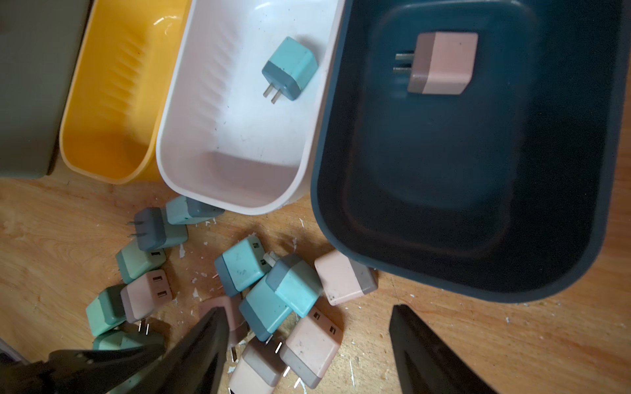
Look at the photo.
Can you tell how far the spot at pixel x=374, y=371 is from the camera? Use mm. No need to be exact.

The spot at pixel x=374, y=371 has a depth from the camera of 201 millimeters.

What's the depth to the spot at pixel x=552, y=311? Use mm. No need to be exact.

From the viewpoint of this photo, the spot at pixel x=552, y=311 is 168 millimeters away.

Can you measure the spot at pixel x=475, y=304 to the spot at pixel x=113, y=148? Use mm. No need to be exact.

In the real scene, the spot at pixel x=475, y=304 and the spot at pixel x=113, y=148 are separated by 460 millimeters, point to point.

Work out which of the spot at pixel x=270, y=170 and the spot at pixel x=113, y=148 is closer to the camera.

Between the spot at pixel x=270, y=170 and the spot at pixel x=113, y=148, the one that comes first in depth is the spot at pixel x=270, y=170.

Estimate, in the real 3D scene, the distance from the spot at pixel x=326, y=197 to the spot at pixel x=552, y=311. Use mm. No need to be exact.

Going straight from the spot at pixel x=326, y=197 to the spot at pixel x=552, y=311 covers 190 millimeters.

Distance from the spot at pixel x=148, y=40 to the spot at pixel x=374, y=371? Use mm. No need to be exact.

The distance from the spot at pixel x=374, y=371 to the spot at pixel x=148, y=40 is 493 millimeters.

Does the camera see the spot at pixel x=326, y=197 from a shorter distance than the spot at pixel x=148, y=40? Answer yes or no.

Yes

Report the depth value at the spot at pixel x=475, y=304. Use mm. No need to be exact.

The image puts the spot at pixel x=475, y=304 at a depth of 183 millimeters.

